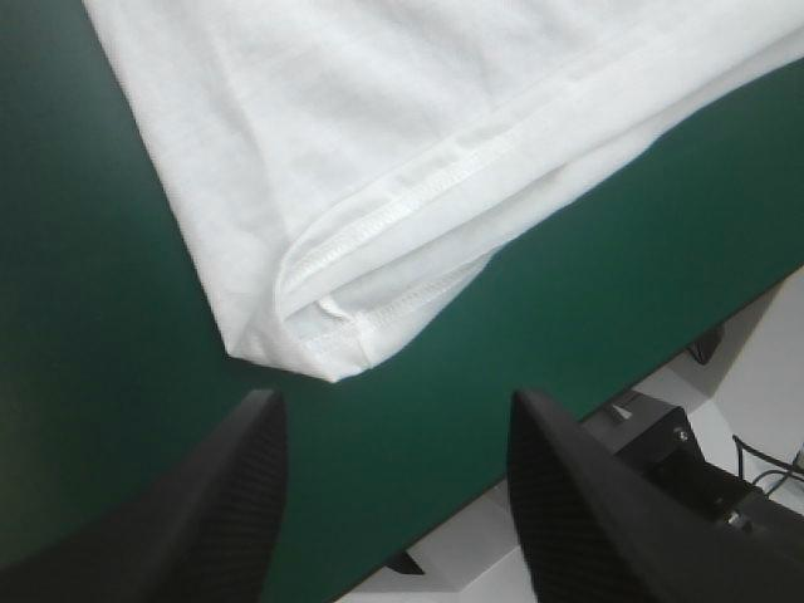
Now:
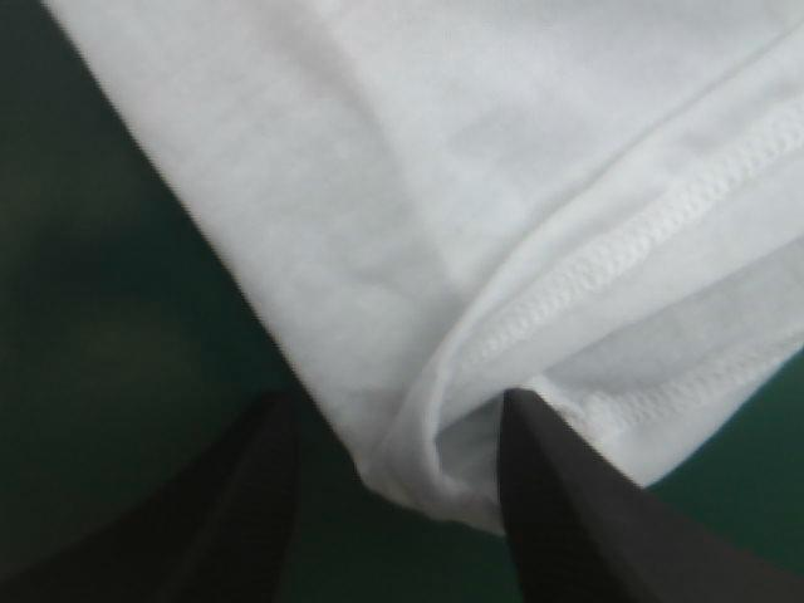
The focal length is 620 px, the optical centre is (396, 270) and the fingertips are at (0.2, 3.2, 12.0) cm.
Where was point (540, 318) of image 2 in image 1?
[331, 257]
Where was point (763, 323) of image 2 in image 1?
[435, 269]
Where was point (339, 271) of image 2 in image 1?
[230, 221]
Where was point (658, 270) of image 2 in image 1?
[388, 238]
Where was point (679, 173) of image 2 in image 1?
[396, 194]
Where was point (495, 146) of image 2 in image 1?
[313, 169]
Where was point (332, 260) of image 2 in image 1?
[227, 214]
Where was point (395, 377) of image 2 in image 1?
[252, 287]
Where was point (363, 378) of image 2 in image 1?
[236, 285]
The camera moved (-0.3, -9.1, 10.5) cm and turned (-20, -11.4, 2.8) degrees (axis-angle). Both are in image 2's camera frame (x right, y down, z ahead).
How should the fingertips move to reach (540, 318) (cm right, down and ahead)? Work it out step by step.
Same point in image 1: (331, 257)
Lens distortion: small
With the camera's turn undone = (331, 257) rotated by (20, 11.4, -2.8) degrees = (450, 29)
Parallax in y = 29 − 318 = -289 px
Pixels from centre = 29 − 270 = -241 px
Depth = (focal length × move down − pixels from centre × move ahead) ÷ parallax = (620 × (-9.1) − (-241) × 10.5) ÷ (-289) = (-5642 − (-2530.5)) ÷ (-289) = -3111.5 ÷ (-289) = 10.8 cm
Right of the camera = (x − centre x) × depth ÷ focal length = (540 − 396) × 10.8 ÷ 620 = 2.5 cm
Down from the camera = (y − centre y) × depth ÷ focal length = (318 − 270) × 10.8 ÷ 620 = 0.8 cm
From the fingertips = (right, down, depth) − fingertips = (2.5, 0.8, 10.8) − (0.2, 3.2, 12.0) = (2.3, -2.4, -1.2) cm
Between the fingers? no
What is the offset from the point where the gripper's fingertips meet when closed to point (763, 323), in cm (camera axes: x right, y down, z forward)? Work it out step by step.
Same point in image 1: (435, 269)
Lens distortion: small
With the camera's turn undone = (435, 269) rotated by (20, 11.4, -2.8) degrees = (565, 33)
Parallax in y = 33 − 323 = -290 px
Pixels from centre = 33 − 270 = -237 px
Depth = (focal length × move down − pixels from centre × move ahead) ÷ parallax = (620 × (-9.1) − (-237) × 10.5) ÷ (-290) = (-5642 − (-2488.5)) ÷ (-290) = -3153.5 ÷ (-290) = 10.9 cm
Right of the camera = (x − centre x) × depth ÷ focal length = (763 − 396) × 10.9 ÷ 620 = 6.5 cm
Down from the camera = (y − centre y) × depth ÷ focal length = (323 − 270) × 10.9 ÷ 620 = 0.9 cm
From the fingertips = (right, down, depth) − fingertips = (6.5, 0.9, 10.9) − (0.2, 3.2, 12.0) = (6.3, -2.3, -1.1) cm
Between the fingers? no
